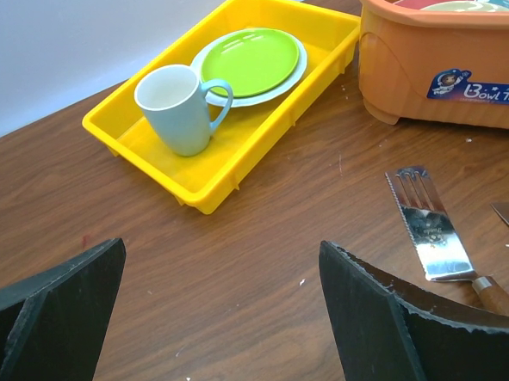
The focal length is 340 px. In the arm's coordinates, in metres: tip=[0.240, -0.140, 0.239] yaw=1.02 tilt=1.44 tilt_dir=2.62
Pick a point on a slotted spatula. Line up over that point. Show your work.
Slotted spatula: pixel (444, 259)
Spot straight below the gripper: (275, 342)
Offset right in the picture ≈ 0.181 m
Offset up in the picture ≈ 0.071 m
Picture right, in the arm's axes = (cos(yaw), sin(yaw)) = (cos(1.02), sin(1.02)) = (0.523, 0.852)
Picture up, in the arm's axes = (-sin(yaw), cos(yaw)) = (-0.852, 0.523)
Move = offset right × picture right + offset up × picture up = 0.181 × (0.523, 0.852) + 0.071 × (-0.852, 0.523) = (0.034, 0.191) m
Target = tip + move = (0.240, -0.140) + (0.034, 0.191) = (0.274, 0.051) m
Distance to move = √(0.034² + 0.191²) = 0.194 m
Lined up before moving (within 0.02 m)? 0.194 ≥ 0.02, so no
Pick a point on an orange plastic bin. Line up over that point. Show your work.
Orange plastic bin: pixel (410, 47)
Spot straight below the gripper: (275, 342)
Offset right in the picture ≈ 0.168 m
Offset up in the picture ≈ 0.243 m
Picture right, in the arm's axes = (cos(yaw), sin(yaw)) = (cos(1.02), sin(1.02)) = (0.523, 0.852)
Picture up, in the arm's axes = (-sin(yaw), cos(yaw)) = (-0.852, 0.523)
Move = offset right × picture right + offset up × picture up = 0.168 × (0.523, 0.852) + 0.243 × (-0.852, 0.523) = (-0.119, 0.270) m
Target = tip + move = (0.240, -0.140) + (-0.119, 0.270) = (0.121, 0.130) m
Distance to move = √((-0.119)² + 0.270²) = 0.295 m
Lined up before moving (within 0.02 m)? 0.295 ≥ 0.02, so no
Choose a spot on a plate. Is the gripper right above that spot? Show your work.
Plate: pixel (255, 60)
Spot straight below the gripper: (275, 342)
Offset right in the picture ≈ 0.003 m
Offset up in the picture ≈ 0.385 m
Picture right, in the arm's axes = (cos(yaw), sin(yaw)) = (cos(1.02), sin(1.02)) = (0.523, 0.852)
Picture up, in the arm's axes = (-sin(yaw), cos(yaw)) = (-0.852, 0.523)
Move = offset right × picture right + offset up × picture up = 0.003 × (0.523, 0.852) + 0.385 × (-0.852, 0.523) = (-0.326, 0.204) m
Target = tip + move = (0.240, -0.140) + (-0.326, 0.204) = (-0.086, 0.064) m
Distance to move = √((-0.326)² + 0.204²) = 0.385 m
Lined up (within 0.02 m)? 0.385 ≥ 0.02, so no
